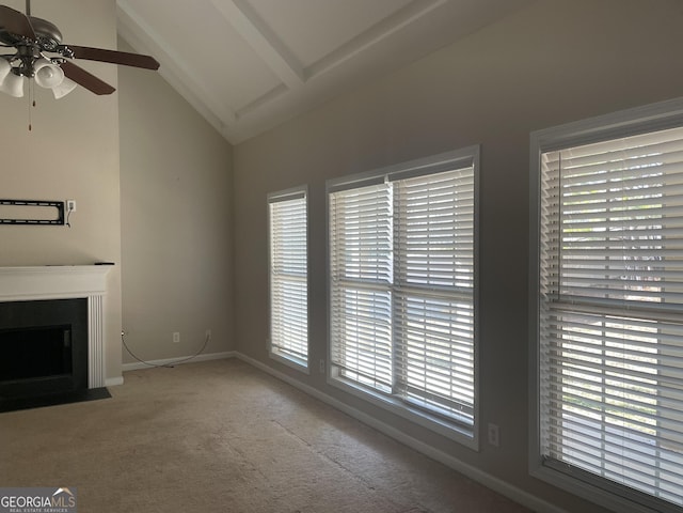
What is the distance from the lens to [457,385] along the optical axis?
299cm

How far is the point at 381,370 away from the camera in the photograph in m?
3.65

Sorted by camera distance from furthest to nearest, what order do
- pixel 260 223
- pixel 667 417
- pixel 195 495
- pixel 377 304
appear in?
pixel 260 223 → pixel 377 304 → pixel 195 495 → pixel 667 417

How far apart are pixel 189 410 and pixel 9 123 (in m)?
2.97

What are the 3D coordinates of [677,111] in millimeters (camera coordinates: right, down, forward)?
(1327, -572, 1935)

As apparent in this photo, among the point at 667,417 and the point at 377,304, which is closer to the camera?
the point at 667,417

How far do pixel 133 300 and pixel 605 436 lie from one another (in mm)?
4852

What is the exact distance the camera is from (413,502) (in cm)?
260

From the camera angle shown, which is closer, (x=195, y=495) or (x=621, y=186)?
(x=621, y=186)

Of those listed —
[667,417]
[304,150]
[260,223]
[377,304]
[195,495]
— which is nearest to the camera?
[667,417]

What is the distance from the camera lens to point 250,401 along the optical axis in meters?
4.34

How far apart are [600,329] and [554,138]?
0.93 meters

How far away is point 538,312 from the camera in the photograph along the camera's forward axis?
8.07 feet

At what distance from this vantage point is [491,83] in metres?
2.70

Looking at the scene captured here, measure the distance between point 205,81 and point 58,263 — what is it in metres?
2.37

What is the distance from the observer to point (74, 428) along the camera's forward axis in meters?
3.70

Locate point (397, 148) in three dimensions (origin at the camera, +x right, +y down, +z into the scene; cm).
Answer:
(38, -74, 336)

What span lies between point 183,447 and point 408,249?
80.6 inches

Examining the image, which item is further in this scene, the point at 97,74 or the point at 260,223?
the point at 260,223

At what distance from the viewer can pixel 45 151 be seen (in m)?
4.45

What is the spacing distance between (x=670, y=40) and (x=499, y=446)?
2.09 m

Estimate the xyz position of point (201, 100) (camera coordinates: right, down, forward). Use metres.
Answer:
(-1.62, -1.79, 5.64)

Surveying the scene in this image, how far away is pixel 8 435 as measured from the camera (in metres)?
3.56
